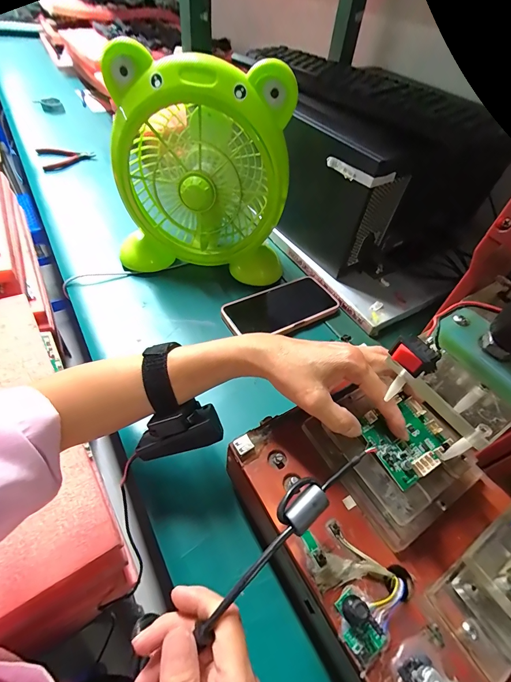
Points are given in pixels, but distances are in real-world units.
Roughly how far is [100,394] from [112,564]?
0.265 meters

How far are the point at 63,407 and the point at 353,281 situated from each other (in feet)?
1.440

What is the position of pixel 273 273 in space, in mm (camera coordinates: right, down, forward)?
(30, -110, 530)

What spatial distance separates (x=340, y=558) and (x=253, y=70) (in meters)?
0.483

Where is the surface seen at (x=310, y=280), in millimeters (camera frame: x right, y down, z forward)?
(91, -99, 532)

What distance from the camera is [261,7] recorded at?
0.989 m

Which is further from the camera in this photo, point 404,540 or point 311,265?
point 311,265

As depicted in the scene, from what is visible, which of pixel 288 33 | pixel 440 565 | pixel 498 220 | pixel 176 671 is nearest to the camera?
pixel 176 671

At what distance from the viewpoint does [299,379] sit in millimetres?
237

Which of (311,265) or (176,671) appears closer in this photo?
(176,671)

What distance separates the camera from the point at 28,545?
351mm

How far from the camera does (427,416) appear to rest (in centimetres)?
26.4

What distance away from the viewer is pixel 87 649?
504 mm

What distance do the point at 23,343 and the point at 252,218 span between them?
16.43 inches

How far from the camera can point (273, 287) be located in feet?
1.662

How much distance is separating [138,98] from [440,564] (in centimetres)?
54.0

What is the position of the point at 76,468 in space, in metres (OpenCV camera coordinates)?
(-0.227, 0.161, 0.410)

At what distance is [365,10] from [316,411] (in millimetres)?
872

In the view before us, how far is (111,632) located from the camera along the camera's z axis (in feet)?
1.701

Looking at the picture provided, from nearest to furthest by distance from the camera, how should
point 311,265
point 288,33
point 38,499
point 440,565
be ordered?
point 440,565, point 38,499, point 311,265, point 288,33

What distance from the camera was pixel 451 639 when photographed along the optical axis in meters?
0.203

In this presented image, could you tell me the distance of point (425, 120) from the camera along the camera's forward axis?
44.1 cm

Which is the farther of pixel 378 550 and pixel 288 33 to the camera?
pixel 288 33
